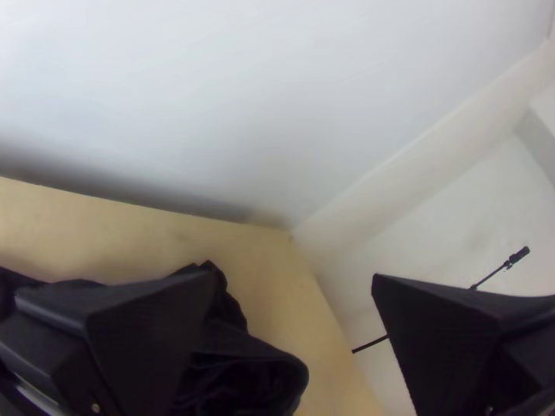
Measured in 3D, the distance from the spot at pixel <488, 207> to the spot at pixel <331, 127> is 1.402 meters.
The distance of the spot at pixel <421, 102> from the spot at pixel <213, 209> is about 0.588 meters.
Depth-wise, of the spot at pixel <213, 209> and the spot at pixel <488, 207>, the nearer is the spot at pixel <213, 209>.
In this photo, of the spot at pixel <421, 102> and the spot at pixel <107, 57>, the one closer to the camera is the spot at pixel <107, 57>.
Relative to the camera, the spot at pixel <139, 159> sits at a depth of 0.373 meters.
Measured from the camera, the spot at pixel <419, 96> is 0.556 meters away.
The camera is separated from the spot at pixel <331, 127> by 0.533 meters.
